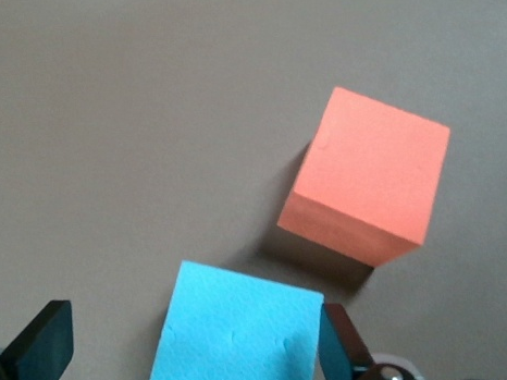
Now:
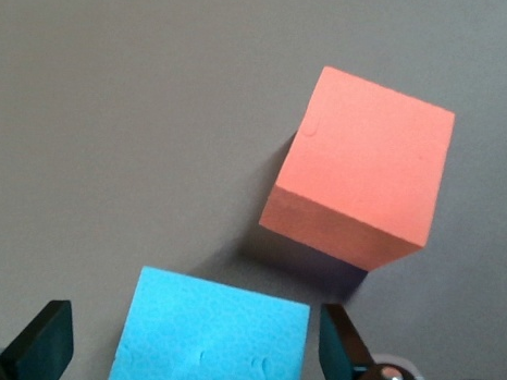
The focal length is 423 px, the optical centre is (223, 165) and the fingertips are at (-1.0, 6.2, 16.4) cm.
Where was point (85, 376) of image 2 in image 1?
[126, 357]
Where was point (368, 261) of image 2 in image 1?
[374, 258]
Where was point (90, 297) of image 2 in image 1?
[130, 289]
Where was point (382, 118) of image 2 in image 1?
[385, 133]
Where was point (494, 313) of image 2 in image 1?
[489, 305]
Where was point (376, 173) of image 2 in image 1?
[381, 181]
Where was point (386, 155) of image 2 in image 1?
[389, 165]
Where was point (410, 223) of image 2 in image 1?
[410, 225]
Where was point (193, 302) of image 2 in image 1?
[225, 291]
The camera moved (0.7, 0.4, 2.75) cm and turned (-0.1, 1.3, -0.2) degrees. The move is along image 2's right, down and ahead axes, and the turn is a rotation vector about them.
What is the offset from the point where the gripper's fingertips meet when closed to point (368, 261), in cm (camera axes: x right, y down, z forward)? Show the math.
Same point in image 1: (374, 258)
Lens distortion: small
With the camera's turn undone = (374, 258) rotated by (0.1, -1.3, 0.2) degrees = (363, 257)
Parallax in x = 363 - 368 = -5 px, too small to triangulate
Depth by eye ≈ 19.4 cm
Right of the camera = (x - centre x) * depth / focal length = (368 - 223) * 19.4 / 423 = 6.7 cm
Down from the camera = (y - centre y) * depth / focal length = (261 - 165) * 19.4 / 423 = 4.4 cm
From the fingertips = (right, down, depth) - fingertips = (6.7, 4.4, 19.4) - (-1.0, 6.2, 16.4) = (7.7, -1.8, 3.0) cm
Between the fingers? no
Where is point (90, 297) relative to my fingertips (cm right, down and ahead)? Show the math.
Same point in image 1: (130, 289)
Lens distortion: small
With the camera's turn undone = (130, 289) rotated by (0.1, -1.3, 0.2) degrees = (120, 289)
Parallax in x = 120 - 90 = 30 px
Pixels from centre = 120 - 223 = -103 px
Depth = (focal length * move right - pixels from centre * move ahead) / parallax = (423 * 0.7 - (-103) * 2.75) / 30 = (296.1 - (-283.25)) / 30 = 579.35 / 30 = 19.3 cm
Right of the camera = (x - centre x) * depth / focal length = (90 - 223) * 19.3 / 423 = -6.1 cm
Down from the camera = (y - centre y) * depth / focal length = (297 - 165) * 19.3 / 423 = 6.0 cm
From the fingertips = (right, down, depth) - fingertips = (-6.1, 6.0, 19.3) - (-1.0, 6.2, 16.4) = (-5.1, -0.2, 2.9) cm
Between the fingers? no
